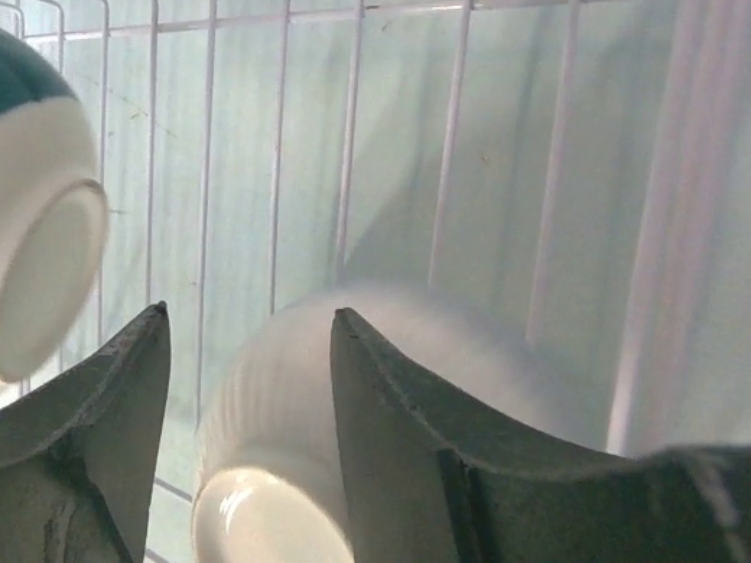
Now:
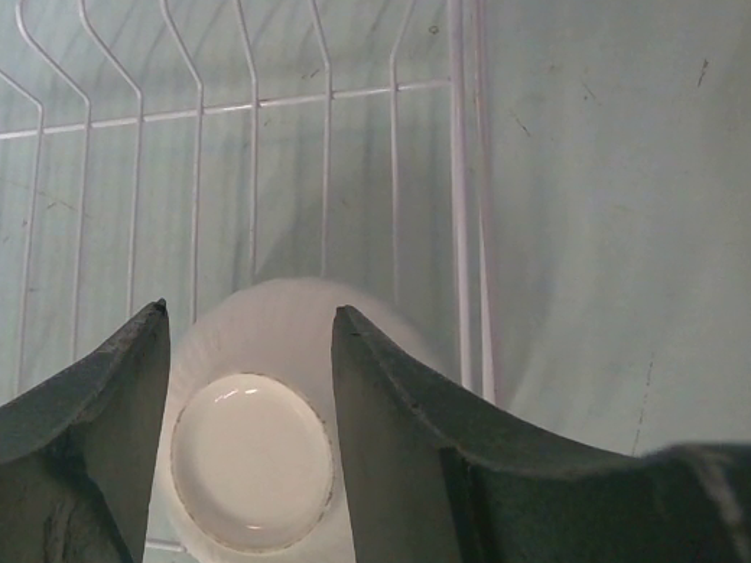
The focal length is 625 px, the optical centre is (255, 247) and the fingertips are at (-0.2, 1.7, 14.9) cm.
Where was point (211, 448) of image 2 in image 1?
[240, 548]
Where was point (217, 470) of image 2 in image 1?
out of view
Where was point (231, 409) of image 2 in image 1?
[255, 509]
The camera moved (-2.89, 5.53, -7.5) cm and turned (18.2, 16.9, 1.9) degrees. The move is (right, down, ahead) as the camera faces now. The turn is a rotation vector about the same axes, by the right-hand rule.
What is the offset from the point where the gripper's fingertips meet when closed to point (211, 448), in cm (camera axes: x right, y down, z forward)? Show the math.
Match in image 1: (240, 548)
Lens distortion: small
Without the rotation = (240, 548) rotated by (-18.2, -16.9, -1.9) degrees = (35, 884)
Parallax in y = 884 - 448 = 436 px
Pixels from centre = 884 - 247 = 637 px
Depth = (focal length * move down - pixels from centre * move ahead) / parallax = (625 * 5.53 - 637 * (-7.5)) / 436 = (3456.25 - (-4777.5)) / 436 = 8233.75 / 436 = 18.9 cm
Right of the camera = (x - centre x) * depth / focal length = (211 - 255) * 18.9 / 625 = -1.3 cm
Down from the camera = (y - centre y) * depth / focal length = (448 - 247) * 18.9 / 625 = 6.1 cm
From the fingertips = (right, down, depth) - fingertips = (-1.3, 6.1, 18.9) - (-0.2, 1.7, 14.9) = (-1.1, 4.4, 4.0) cm
Between the fingers? no
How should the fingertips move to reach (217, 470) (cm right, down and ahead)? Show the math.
Match in image 1: out of view, so can't triangulate
Estimated depth: about 19.0 cm
Right of the camera = (x - centre x) * depth / focal length = (217 - 255) * 19.0 / 625 = -1.2 cm
Down from the camera = (y - centre y) * depth / focal length = (470 - 247) * 19.0 / 625 = 6.8 cm
From the fingertips = (right, down, depth) - fingertips = (-1.2, 6.8, 19.0) - (-0.2, 1.7, 14.9) = (-1.0, 5.1, 4.1) cm
Between the fingers? no
